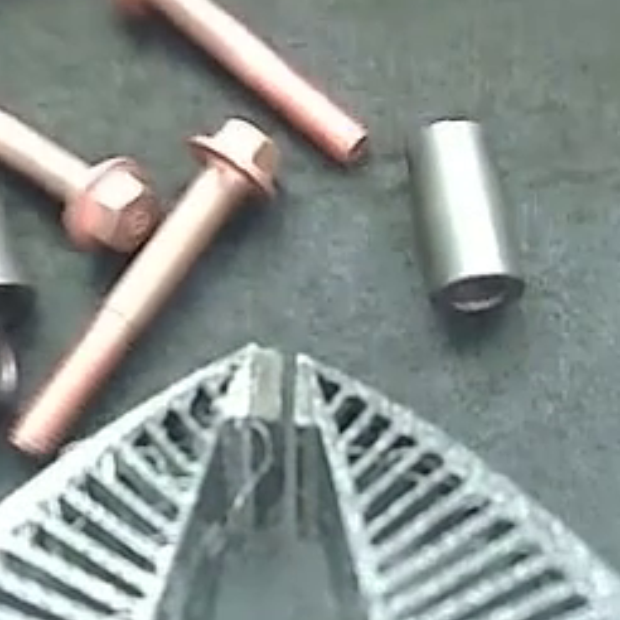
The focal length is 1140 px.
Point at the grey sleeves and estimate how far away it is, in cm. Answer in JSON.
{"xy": [459, 215], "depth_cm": 22.2}
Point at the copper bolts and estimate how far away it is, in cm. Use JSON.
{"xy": [248, 59], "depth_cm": 25.4}
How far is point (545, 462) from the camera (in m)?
0.21
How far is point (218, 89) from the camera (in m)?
0.26
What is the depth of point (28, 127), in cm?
26.6
